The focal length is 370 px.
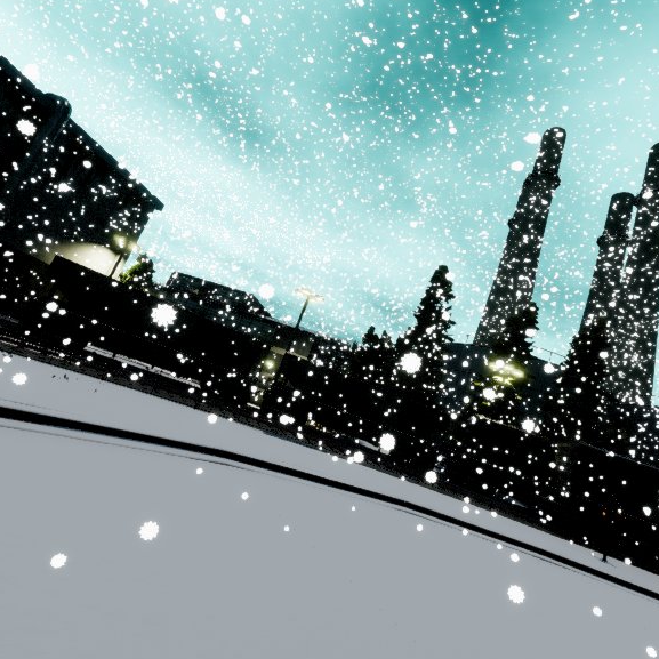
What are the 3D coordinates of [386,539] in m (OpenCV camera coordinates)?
(1.31, 4.75, 8.34)

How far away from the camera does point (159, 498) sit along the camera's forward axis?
6076mm

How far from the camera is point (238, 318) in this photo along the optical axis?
1422 inches

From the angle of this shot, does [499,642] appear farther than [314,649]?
Yes

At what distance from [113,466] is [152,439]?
7.08ft

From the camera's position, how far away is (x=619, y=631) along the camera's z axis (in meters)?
7.92

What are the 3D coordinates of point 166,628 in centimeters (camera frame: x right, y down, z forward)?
(-143, 264, 335)

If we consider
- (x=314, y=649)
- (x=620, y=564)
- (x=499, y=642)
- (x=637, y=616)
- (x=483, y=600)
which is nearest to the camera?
(x=314, y=649)

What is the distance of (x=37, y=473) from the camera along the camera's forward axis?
17.8ft

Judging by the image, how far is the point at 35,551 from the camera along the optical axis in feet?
12.3

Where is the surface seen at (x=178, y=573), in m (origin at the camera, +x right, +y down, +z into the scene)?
(-1.67, 2.73, 4.23)

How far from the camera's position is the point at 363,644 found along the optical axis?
4.14 meters

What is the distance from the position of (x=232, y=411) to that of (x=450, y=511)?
11.0 metres

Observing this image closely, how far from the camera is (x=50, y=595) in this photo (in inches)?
129

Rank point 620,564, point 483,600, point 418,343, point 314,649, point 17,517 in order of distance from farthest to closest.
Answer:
point 418,343 → point 620,564 → point 483,600 → point 17,517 → point 314,649

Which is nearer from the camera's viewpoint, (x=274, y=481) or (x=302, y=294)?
(x=274, y=481)

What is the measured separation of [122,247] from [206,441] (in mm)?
30563

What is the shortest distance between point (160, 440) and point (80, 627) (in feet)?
20.6

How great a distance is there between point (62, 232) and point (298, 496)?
3387 cm

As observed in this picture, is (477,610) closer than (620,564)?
Yes

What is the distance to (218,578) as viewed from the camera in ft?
14.5

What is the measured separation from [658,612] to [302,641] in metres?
13.6

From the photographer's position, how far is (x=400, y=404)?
24.8 metres
